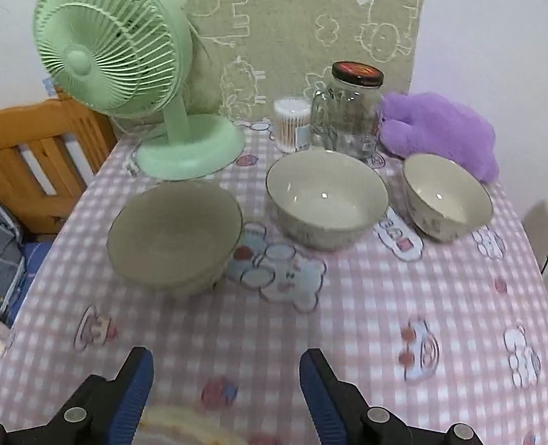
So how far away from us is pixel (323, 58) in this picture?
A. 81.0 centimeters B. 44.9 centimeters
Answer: B.
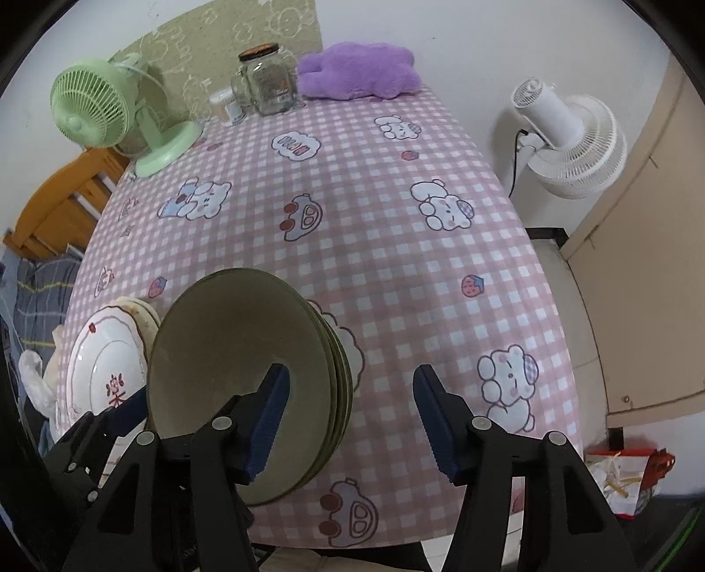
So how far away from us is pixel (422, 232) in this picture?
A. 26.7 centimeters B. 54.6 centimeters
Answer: A.
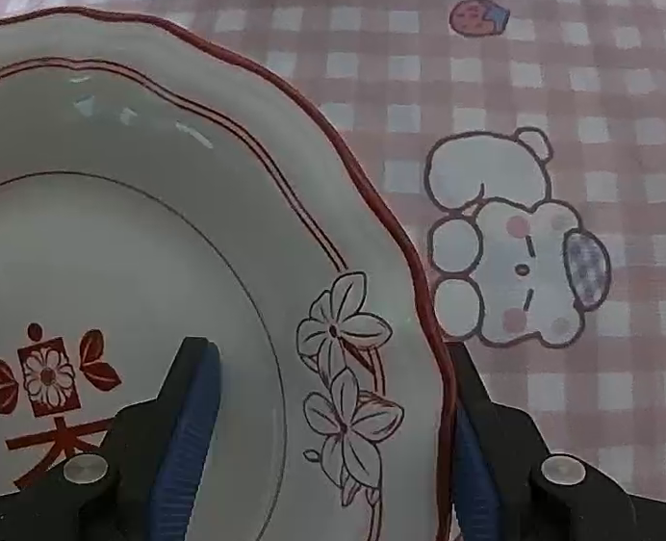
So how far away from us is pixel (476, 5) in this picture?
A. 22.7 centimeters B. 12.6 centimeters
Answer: A.
